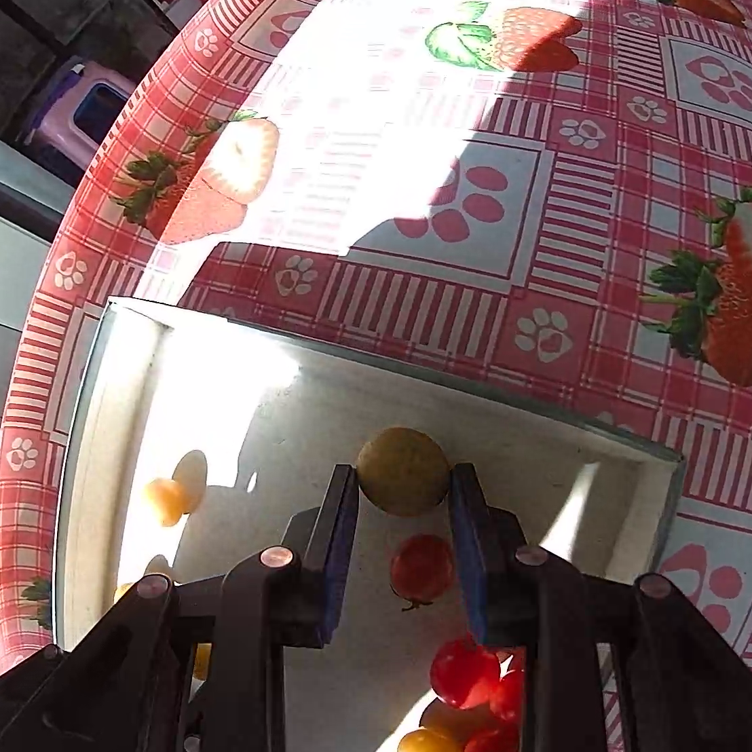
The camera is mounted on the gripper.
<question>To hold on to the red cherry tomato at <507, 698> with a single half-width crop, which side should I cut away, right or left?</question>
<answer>left</answer>
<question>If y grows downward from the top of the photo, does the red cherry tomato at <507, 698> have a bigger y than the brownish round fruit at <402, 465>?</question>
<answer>yes</answer>
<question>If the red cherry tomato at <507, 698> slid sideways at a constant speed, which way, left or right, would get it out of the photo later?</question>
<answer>left</answer>
